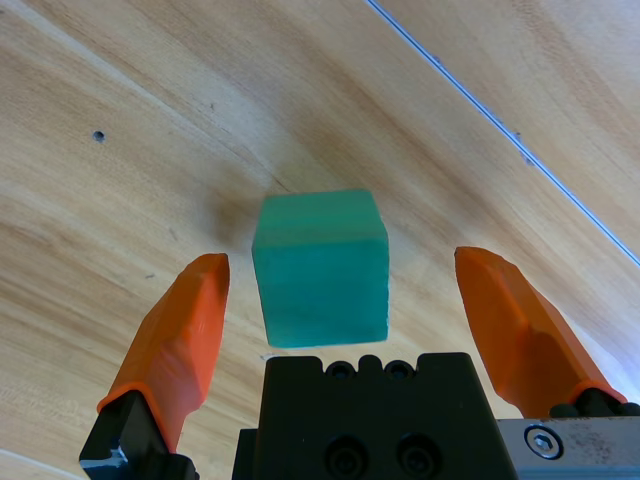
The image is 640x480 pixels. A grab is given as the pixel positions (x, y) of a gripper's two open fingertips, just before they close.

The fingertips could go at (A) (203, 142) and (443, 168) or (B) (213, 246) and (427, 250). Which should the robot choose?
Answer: B

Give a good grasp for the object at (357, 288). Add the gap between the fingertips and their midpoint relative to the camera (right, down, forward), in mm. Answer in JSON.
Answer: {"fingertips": [[237, 255], [406, 245]], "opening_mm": 63, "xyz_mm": [1, 3, 148]}

